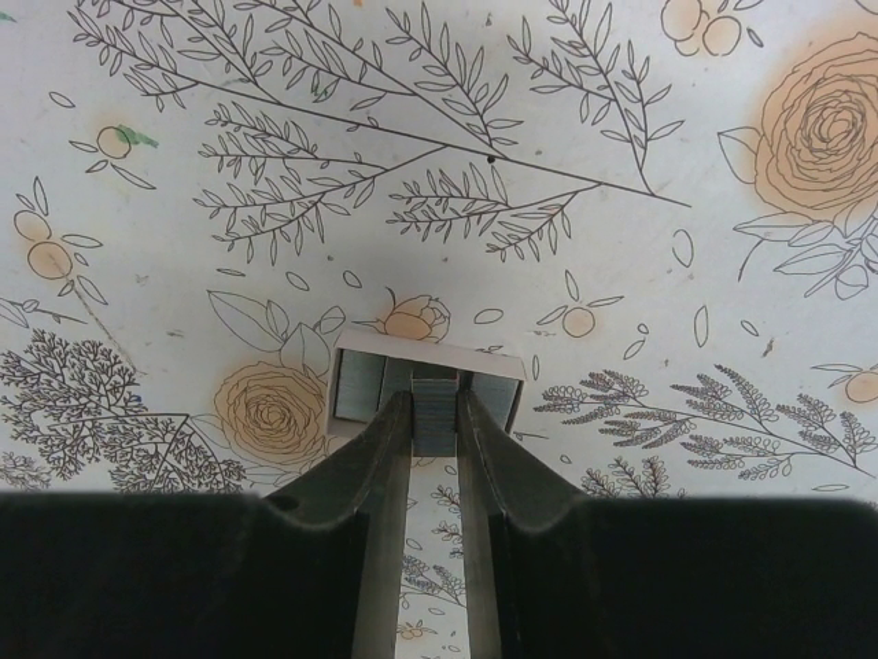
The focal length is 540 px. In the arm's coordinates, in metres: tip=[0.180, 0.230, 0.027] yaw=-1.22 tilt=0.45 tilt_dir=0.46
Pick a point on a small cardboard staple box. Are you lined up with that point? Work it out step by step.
Small cardboard staple box: pixel (489, 367)
Spot straight below the gripper: (434, 404)
Error right in the picture ≈ 0.015 m
Error up in the picture ≈ 0.008 m
Picture right, in the arm's axes = (cos(yaw), sin(yaw)) = (cos(-1.22), sin(-1.22)) = (0.344, -0.939)
Picture up, in the arm's axes = (-sin(yaw), cos(yaw)) = (0.939, 0.344)
Move = error right * picture right + error up * picture up = 0.015 * (0.344, -0.939) + 0.008 * (0.939, 0.344) = (0.013, -0.011) m
Goal = tip + move = (0.180, 0.230) + (0.013, -0.011) = (0.193, 0.219) m
Distance to move = sqrt(0.013^2 + (-0.011)^2) = 0.017 m
Lined up (within 0.02 m)? 0.017 < 0.02, so yes
